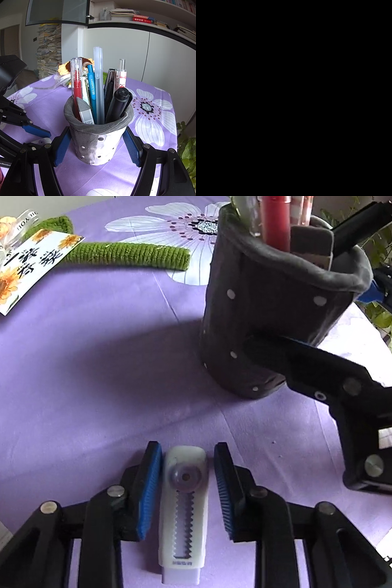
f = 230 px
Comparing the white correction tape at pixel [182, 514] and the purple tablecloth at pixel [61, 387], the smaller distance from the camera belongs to the white correction tape.
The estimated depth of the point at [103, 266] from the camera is 18.9 centimeters.
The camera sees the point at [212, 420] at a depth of 13.5 centimeters.
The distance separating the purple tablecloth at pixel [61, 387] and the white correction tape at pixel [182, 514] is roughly 11.2 centimeters.
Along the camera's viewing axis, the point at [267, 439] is 13.2 centimeters out.
